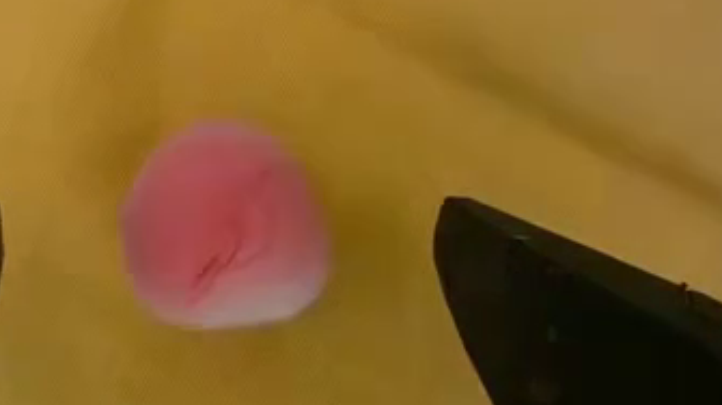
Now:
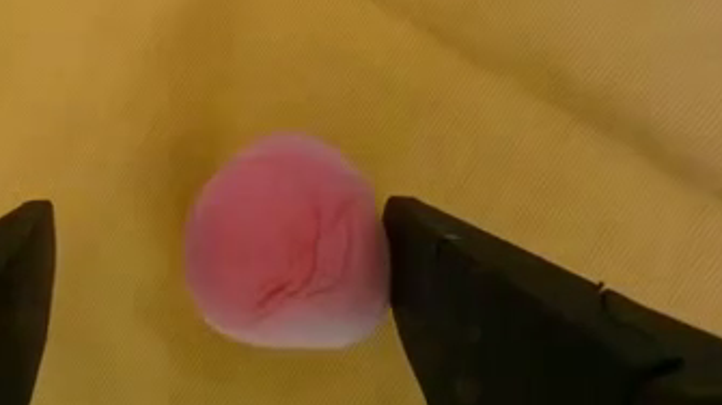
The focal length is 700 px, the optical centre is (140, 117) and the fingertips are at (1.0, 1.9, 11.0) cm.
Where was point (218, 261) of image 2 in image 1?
[154, 246]
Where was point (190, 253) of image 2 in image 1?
[127, 240]
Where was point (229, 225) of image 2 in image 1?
[164, 210]
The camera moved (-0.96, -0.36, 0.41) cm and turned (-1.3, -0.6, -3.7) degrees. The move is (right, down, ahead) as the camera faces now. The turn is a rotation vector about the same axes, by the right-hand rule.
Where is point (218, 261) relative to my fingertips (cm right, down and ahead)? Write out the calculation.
Same point in image 1: (154, 246)
Lens distortion: small
Corrected for the turn = (154, 246) rotated by (1.3, 0.6, 3.7) degrees = (153, 231)
Disparity in x = 153 − 218 = -65 px
Pixels from centre = 153 − 140 = 13 px
Depth = (focal length × move right − pixels from centre × move ahead) ÷ disparity = (700 × (-0.96) − 13 × 0.41) ÷ (-65) = (-672 − 5.33) ÷ (-65) = -677.33 ÷ (-65) = 10.4 cm
Right of the camera = (x − centre x) × depth ÷ focal length = (218 − 140) × 10.4 ÷ 700 = 1.2 cm
Down from the camera = (y − centre y) × depth ÷ focal length = (261 − 117) × 10.4 ÷ 700 = 2.1 cm
Offset = (right, down, depth) − fingertips = (1.2, 2.1, 10.4) − (1.0, 1.9, 11.0) = (0.2, 0.2, -0.6) cm
Would the fingertips close on that exact spot? yes
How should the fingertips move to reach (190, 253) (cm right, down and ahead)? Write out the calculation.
Same point in image 1: (127, 240)
Lens distortion: small
Corrected for the turn = (127, 240) rotated by (1.3, 0.6, 3.7) degrees = (127, 223)
Disparity in x = 127 − 190 = -63 px
Pixels from centre = 127 − 140 = -13 px
Depth = (focal length × move right − pixels from centre × move ahead) ÷ disparity = (700 × (-0.96) − (-13) × 0.41) ÷ (-63) = (-672 − (-5.33)) ÷ (-63) = -666.67 ÷ (-63) = 10.6 cm
Right of the camera = (x − centre x) × depth ÷ focal length = (190 − 140) × 10.6 ÷ 700 = 0.8 cm
Down from the camera = (y − centre y) × depth ÷ focal length = (253 − 117) × 10.6 ÷ 700 = 2.1 cm
Offset = (right, down, depth) − fingertips = (0.8, 2.1, 10.6) − (1.0, 1.9, 11.0) = (-0.2, 0.2, -0.4) cm
Would the fingertips close on that exact spot? yes
